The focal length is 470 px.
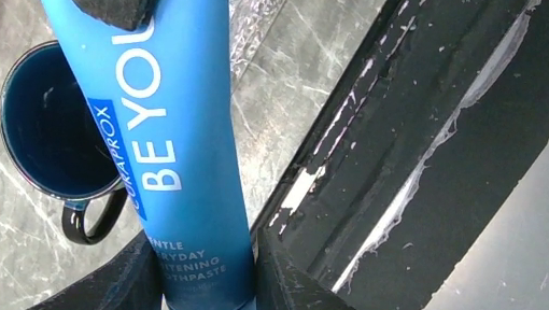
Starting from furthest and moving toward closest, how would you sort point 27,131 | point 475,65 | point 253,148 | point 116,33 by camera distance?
point 253,148 → point 475,65 → point 27,131 → point 116,33

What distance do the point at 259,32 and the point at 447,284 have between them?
206 mm

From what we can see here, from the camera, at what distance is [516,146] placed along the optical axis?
0.957ft

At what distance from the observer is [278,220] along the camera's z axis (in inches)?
12.83

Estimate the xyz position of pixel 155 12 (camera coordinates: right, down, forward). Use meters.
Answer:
(-0.022, -0.026, 0.086)

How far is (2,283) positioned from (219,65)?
381 millimetres

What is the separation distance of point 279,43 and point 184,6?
0.759 feet

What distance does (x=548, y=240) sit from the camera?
0.30 metres

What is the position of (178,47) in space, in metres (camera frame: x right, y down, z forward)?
(-0.019, -0.020, 0.089)

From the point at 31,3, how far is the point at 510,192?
1.169 ft

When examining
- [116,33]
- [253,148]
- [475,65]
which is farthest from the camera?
[253,148]

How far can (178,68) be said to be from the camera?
0.298 feet

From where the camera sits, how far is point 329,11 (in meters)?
0.30

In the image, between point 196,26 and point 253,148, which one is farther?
point 253,148

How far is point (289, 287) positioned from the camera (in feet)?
0.30

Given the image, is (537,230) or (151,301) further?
(537,230)

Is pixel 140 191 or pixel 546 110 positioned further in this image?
pixel 546 110

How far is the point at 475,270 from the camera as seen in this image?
30.5 cm

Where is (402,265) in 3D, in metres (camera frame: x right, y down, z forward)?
(0.084, 0.073, 0.312)

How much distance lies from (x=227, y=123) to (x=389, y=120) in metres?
0.22

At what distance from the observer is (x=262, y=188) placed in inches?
12.86

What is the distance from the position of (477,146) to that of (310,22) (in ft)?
0.42

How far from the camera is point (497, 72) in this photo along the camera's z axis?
0.29 meters
